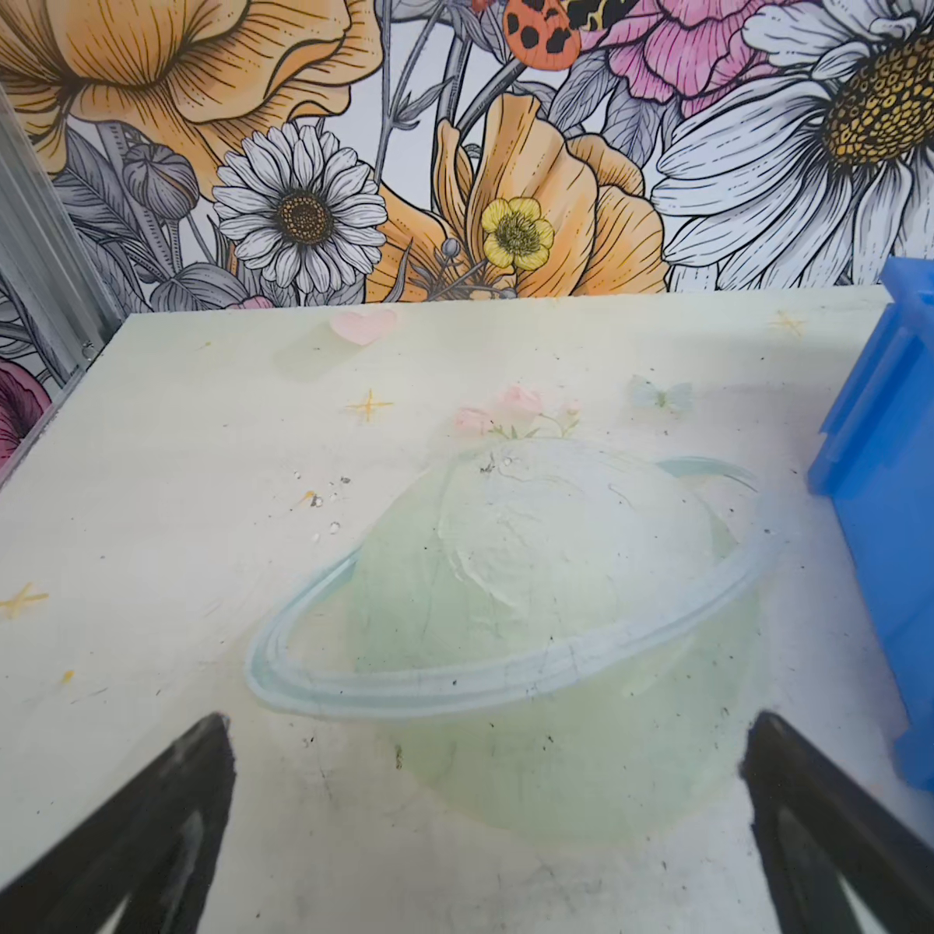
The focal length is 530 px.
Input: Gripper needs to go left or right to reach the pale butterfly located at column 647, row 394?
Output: Right.
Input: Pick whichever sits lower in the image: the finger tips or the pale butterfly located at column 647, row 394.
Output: The finger tips.
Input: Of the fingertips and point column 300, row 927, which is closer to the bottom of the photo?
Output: Point column 300, row 927.
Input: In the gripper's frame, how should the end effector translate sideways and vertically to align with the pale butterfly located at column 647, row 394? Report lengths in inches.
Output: Right by 4.3 in; down by 1.6 in.
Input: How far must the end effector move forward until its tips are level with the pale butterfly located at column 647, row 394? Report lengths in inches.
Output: 10.7 in.
